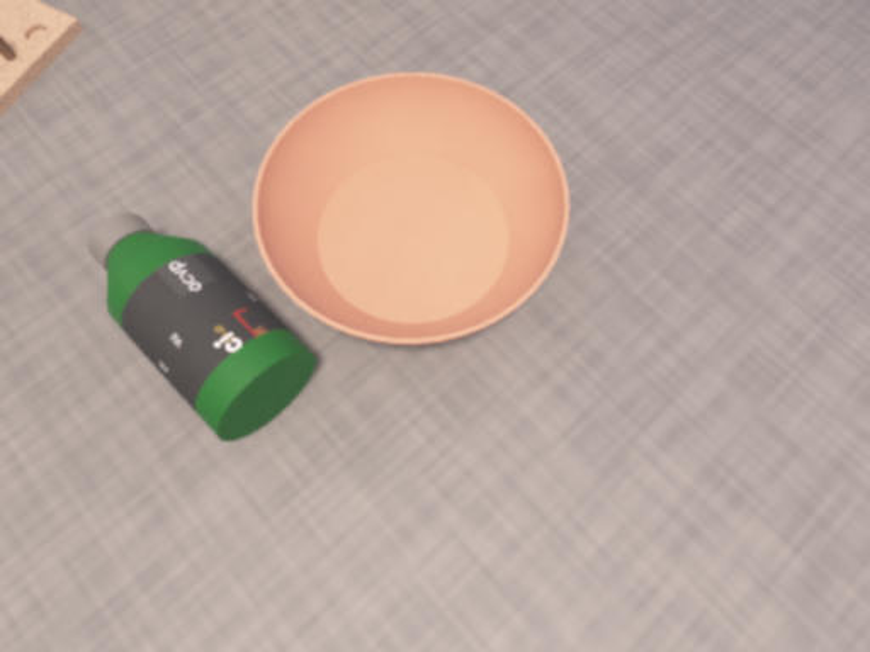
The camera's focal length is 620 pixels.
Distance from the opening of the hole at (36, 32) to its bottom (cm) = 0.4
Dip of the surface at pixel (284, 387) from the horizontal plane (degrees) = 90
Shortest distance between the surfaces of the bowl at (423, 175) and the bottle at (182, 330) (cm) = 1.2
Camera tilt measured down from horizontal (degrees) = 68
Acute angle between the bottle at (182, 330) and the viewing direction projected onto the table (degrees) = 46
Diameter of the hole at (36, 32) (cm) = 1.3
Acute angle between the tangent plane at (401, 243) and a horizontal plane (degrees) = 0
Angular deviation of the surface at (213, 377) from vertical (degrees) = 66
